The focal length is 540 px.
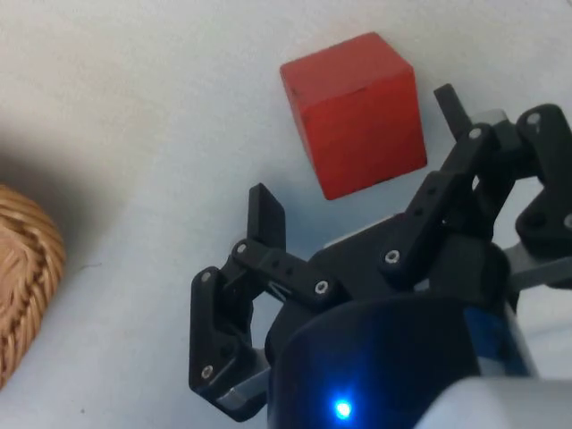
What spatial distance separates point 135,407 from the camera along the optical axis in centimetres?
38.0

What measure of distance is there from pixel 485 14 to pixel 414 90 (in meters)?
0.074

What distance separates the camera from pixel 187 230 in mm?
301

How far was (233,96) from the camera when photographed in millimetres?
260

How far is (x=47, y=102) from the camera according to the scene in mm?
247

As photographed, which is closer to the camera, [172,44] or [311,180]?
[172,44]

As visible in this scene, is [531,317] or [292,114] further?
[531,317]

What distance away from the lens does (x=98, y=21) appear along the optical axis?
23.0 cm

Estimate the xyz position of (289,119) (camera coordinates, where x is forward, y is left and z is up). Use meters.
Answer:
(0.272, -0.001, 0.053)

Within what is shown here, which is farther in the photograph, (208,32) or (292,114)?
(292,114)

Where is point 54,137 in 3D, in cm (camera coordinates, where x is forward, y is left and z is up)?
(25.7, 10.9, 4.1)

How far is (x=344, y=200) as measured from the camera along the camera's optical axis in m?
0.308

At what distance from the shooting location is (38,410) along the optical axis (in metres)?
0.364

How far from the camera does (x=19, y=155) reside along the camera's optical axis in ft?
0.848

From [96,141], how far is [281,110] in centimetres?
9.1

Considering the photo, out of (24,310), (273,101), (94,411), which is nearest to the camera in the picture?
(24,310)

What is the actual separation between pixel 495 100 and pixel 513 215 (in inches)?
3.29

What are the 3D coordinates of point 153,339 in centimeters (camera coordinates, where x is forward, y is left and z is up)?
(34.4, 8.5, -7.3)

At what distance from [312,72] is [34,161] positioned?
13.8 cm

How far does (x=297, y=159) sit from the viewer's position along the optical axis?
0.941ft

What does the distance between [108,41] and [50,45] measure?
0.078 ft

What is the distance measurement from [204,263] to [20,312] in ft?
0.345

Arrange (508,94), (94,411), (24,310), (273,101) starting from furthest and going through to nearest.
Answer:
1. (94,411)
2. (508,94)
3. (273,101)
4. (24,310)
